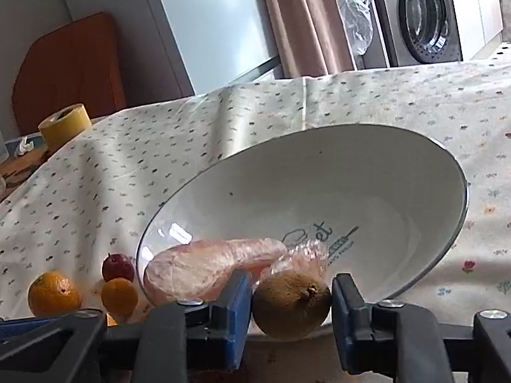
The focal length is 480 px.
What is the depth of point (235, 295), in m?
0.112
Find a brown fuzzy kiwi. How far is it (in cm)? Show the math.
Position in the image: (289, 304)
Opposite edges: (282, 340), (297, 273)
Apparent span = √((297 − 282)² + (340 − 273)²) = 69 px
Real span ≈ 1.9 cm
Depth = focal length × real span ÷ apparent span = 480 × 1.9 ÷ 69 = 13.2 cm
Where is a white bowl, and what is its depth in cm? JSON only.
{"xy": [378, 192], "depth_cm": 32.2}
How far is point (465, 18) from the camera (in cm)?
218.8
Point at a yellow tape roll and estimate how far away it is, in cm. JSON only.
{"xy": [63, 125], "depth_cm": 64.2}
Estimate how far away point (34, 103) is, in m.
1.269
